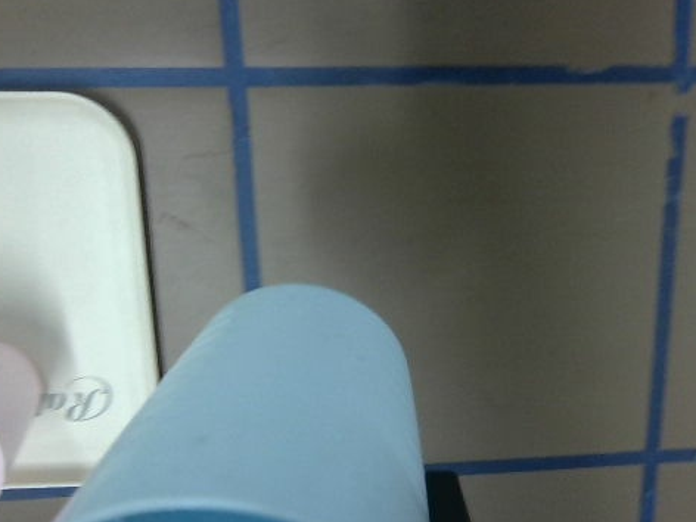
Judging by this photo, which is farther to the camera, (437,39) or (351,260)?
(351,260)

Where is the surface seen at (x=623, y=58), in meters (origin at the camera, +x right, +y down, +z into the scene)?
(0.149, -0.110, 0.368)

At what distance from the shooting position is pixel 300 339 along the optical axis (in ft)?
0.518

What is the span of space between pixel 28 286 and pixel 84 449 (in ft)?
0.334

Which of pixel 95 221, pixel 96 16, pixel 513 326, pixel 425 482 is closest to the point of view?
pixel 425 482

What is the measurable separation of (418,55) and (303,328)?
0.238 m

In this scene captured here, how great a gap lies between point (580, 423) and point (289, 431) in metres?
0.344

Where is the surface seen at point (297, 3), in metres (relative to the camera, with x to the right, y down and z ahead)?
(-0.026, -0.131, 0.351)

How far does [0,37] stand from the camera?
13.64 inches

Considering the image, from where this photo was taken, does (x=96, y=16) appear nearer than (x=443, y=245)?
Yes

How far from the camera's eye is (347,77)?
36.2 cm

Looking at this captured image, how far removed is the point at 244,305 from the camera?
0.582 feet

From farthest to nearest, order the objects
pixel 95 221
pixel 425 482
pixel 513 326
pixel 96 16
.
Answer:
pixel 513 326 → pixel 95 221 → pixel 96 16 → pixel 425 482

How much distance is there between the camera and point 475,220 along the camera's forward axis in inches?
15.18

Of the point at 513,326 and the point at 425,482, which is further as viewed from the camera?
the point at 513,326

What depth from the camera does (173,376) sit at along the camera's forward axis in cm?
15.3

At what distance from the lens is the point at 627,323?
1.336 ft

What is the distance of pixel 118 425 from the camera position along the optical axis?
400mm

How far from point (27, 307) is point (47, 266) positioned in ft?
0.089

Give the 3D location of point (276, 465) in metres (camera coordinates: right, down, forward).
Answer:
(-0.012, 0.034, 0.115)

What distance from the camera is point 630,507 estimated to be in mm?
440

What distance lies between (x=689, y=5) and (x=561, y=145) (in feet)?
0.323

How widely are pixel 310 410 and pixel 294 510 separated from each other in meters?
0.027
